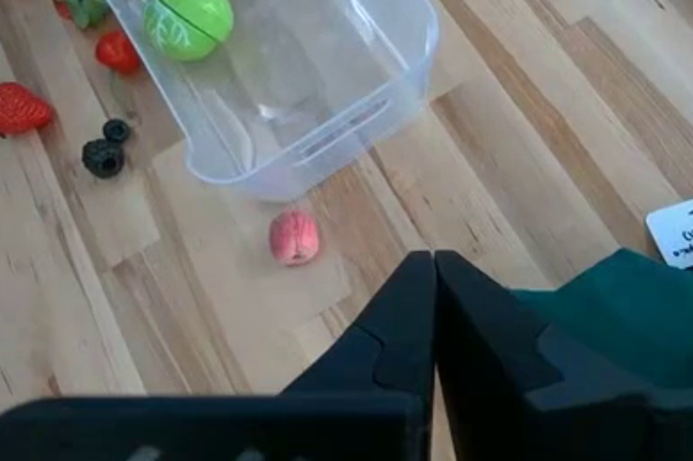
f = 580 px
EE-frame delta to the green ball located at (189,13): 5.0 inches left, then 1.0 inches up, then 10.7 inches forward
closer object to fingertips the pink fruit located at (293,239) vs the dark berry located at (107,159): the pink fruit
